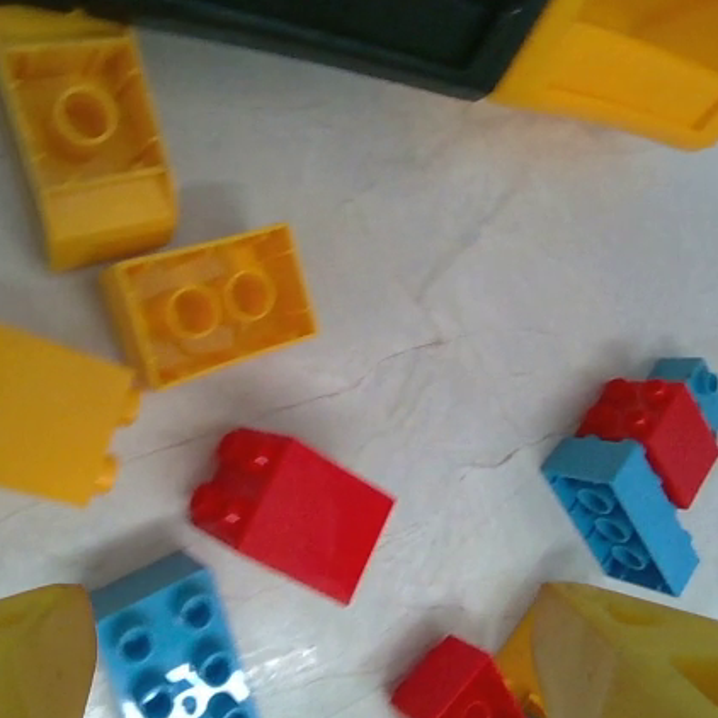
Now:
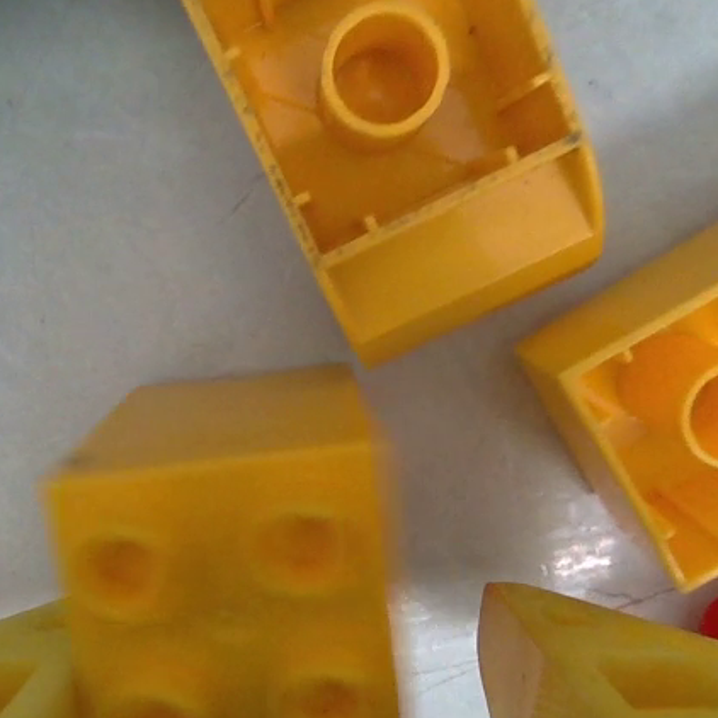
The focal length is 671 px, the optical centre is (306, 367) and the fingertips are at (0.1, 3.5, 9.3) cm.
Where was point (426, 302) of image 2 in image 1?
[89, 227]
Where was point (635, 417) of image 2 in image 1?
[146, 296]
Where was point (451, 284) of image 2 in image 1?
[103, 222]
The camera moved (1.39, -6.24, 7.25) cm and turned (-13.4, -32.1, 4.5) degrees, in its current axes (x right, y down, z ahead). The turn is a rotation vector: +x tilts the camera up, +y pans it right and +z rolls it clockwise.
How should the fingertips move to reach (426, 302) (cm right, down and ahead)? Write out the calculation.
Match in image 1: (89, 227)
Lens distortion: small
Without the rotation = (89, 227) rotated by (13.4, 32.1, -4.5) degrees = (457, 57)
Parallax in y = 57 − 302 = -245 px
Pixels from centre = 57 − 367 = -310 px
Depth = (focal length × move down − pixels from centre × move ahead) / parallax = (671 × (-6.24) − (-310) × 7.25) / (-245) = (-4187.04 − (-2247.5)) / (-245) = -1939.54 / (-245) = 7.9 cm
Right of the camera = (x − centre x) × depth / focal length = (426 − 306) × 7.9 / 671 = 1.4 cm
Down from the camera = (y − centre y) × depth / focal length = (302 − 367) × 7.9 / 671 = -0.8 cm
Offset = (right, down, depth) − fingertips = (1.4, -0.8, 7.9) − (0.1, 3.5, 9.3) = (1.3, -4.3, -1.4) cm
Would closing now pinch that exact spot? no
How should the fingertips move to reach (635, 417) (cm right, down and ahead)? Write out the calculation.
Match in image 1: (146, 296)
Lens distortion: small
Without the rotation = (146, 296) rotated by (13.4, 32.1, -4.5) degrees = (524, 120)
Parallax in y = 120 − 417 = -297 px
Pixels from centre = 120 − 367 = -247 px
Depth = (focal length × move down − pixels from centre × move ahead) / parallax = (671 × (-6.24) − (-247) × 7.25) / (-297) = (-4187.04 − (-1790.75)) / (-297) = -2396.29 / (-297) = 8.1 cm
Right of the camera = (x − centre x) × depth / focal length = (635 − 306) × 8.1 / 671 = 4.0 cm
Down from the camera = (y − centre y) × depth / focal length = (417 − 367) × 8.1 / 671 = 0.6 cm
Offset = (right, down, depth) − fingertips = (4.0, 0.6, 8.1) − (0.1, 3.5, 9.3) = (3.9, -2.9, -1.2) cm
Would closing now pinch that exact spot? no
